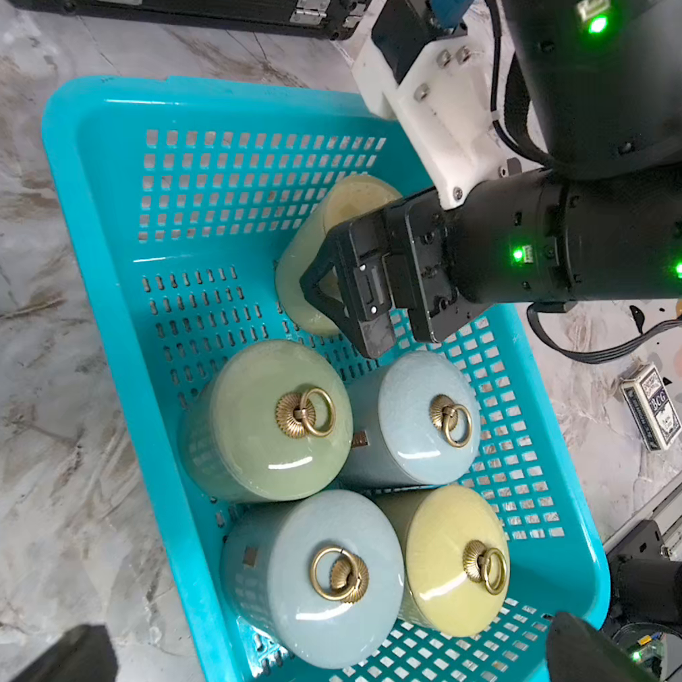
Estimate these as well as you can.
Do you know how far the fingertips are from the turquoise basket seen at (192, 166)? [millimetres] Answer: 242 mm
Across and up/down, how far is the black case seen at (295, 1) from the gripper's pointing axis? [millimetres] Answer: 30 mm left, 184 mm up
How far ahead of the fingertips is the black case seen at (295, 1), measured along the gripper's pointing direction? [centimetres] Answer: 40.7 cm
